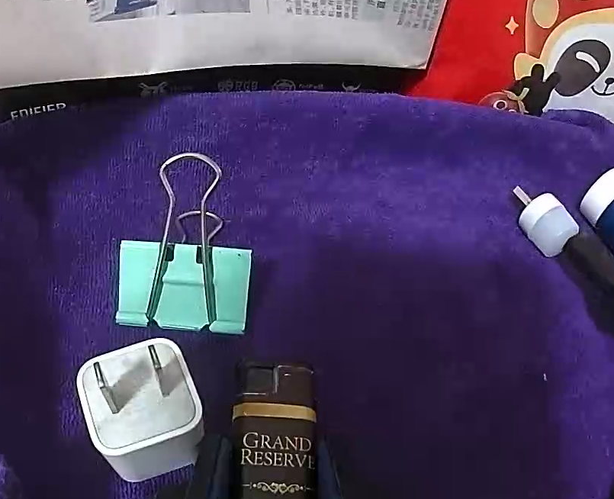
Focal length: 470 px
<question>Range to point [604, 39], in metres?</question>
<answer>Its depth is about 0.203 m.</answer>
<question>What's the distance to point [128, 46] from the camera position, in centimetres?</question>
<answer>Maybe 14.3 cm.</answer>
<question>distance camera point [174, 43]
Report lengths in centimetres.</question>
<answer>About 15.2 cm from the camera.</answer>
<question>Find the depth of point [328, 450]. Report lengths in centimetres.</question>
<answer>Maybe 10.5 cm.</answer>
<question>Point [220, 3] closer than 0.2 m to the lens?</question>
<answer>yes</answer>
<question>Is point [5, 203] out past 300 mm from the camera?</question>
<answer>no</answer>
